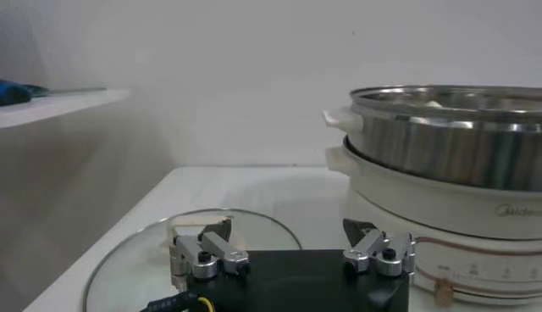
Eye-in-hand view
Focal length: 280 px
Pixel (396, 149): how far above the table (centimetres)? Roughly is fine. 18 cm.
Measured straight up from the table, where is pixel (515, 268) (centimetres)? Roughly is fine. 7 cm.
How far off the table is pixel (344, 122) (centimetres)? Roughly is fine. 20 cm.
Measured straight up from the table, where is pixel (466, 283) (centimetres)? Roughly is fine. 5 cm.
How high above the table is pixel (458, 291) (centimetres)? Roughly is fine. 3 cm.
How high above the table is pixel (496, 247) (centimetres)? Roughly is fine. 9 cm.
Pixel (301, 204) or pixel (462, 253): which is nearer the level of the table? Pixel (301, 204).
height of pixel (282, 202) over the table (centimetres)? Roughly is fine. 0 cm.
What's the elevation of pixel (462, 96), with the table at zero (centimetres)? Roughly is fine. 21 cm.
